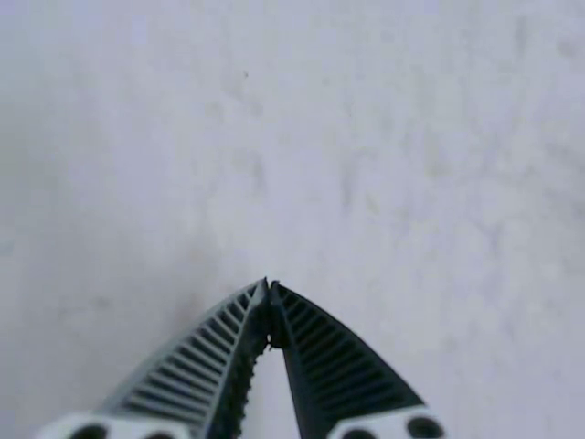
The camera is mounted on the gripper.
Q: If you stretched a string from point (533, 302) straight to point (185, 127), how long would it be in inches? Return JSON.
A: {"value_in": 5}
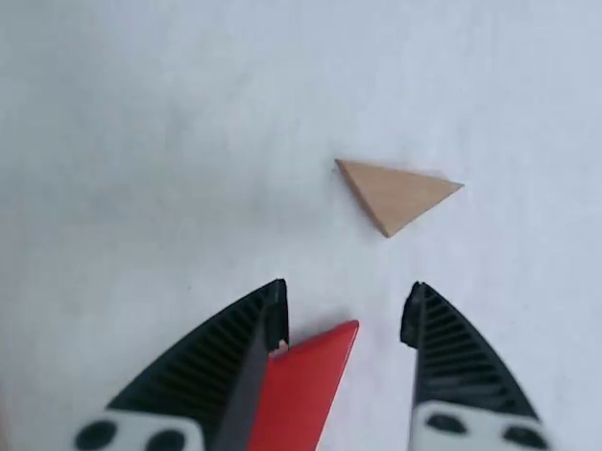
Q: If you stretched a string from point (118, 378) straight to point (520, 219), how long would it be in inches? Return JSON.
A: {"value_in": 6}
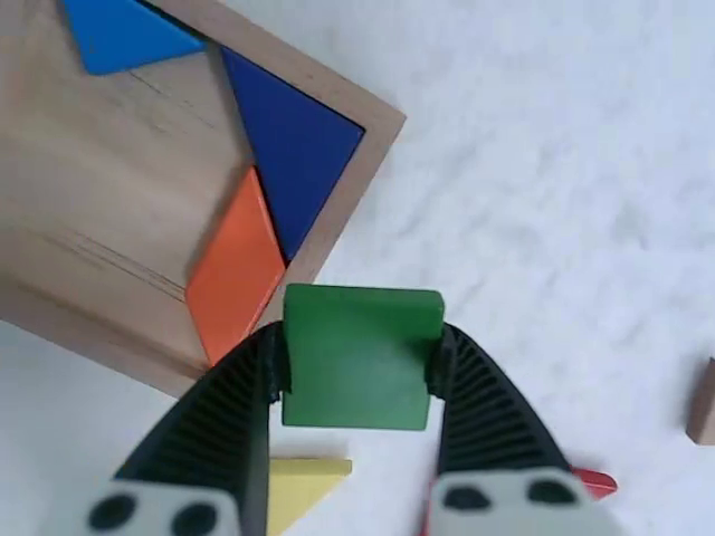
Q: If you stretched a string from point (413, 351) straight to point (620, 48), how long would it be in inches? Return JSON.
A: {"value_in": 4}
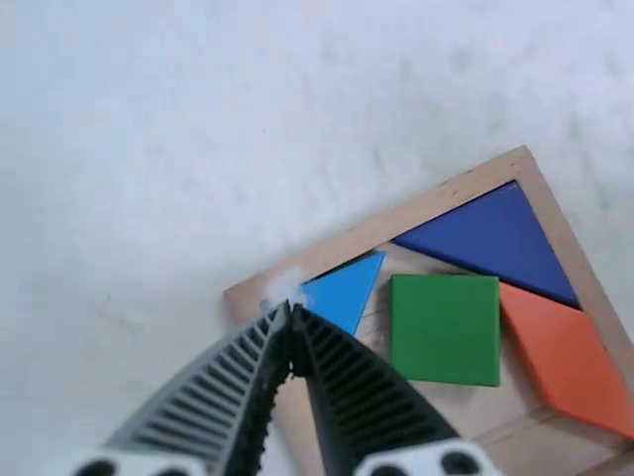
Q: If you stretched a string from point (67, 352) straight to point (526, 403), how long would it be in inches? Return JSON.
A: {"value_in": 6}
